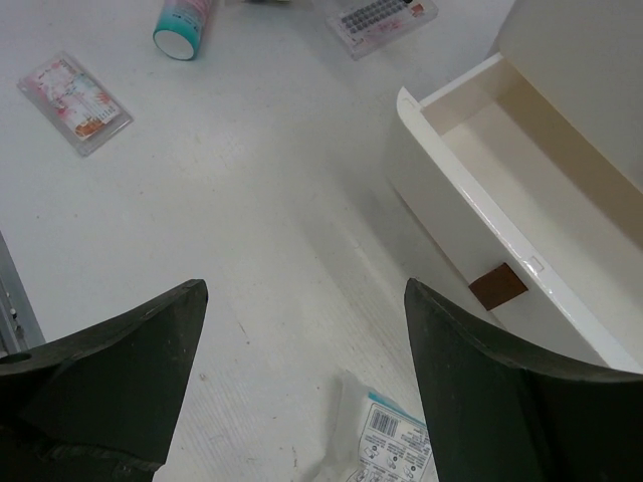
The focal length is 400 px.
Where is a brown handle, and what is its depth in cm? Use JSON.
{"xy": [498, 286], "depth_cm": 23.7}
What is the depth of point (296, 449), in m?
0.324
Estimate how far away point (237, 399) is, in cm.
33.5
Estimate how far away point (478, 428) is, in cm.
8.3
